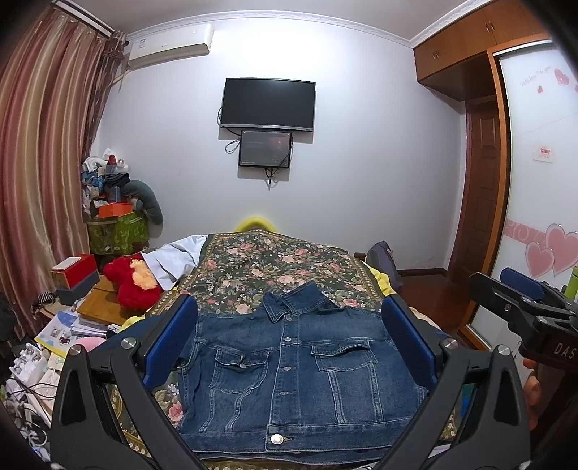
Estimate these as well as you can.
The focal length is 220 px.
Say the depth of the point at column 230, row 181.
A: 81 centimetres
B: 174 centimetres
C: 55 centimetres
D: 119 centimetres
B

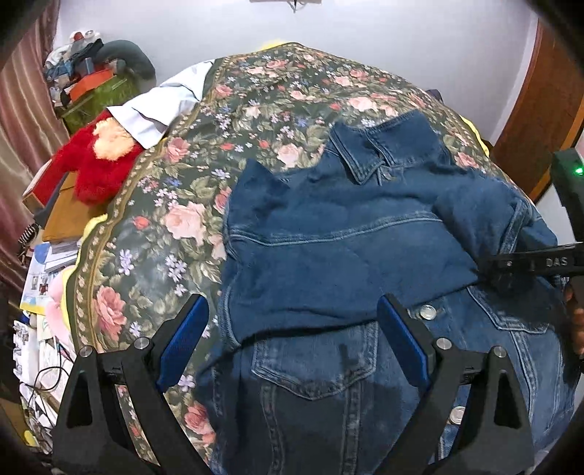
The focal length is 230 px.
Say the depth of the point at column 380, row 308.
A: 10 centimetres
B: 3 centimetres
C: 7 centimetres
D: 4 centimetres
A

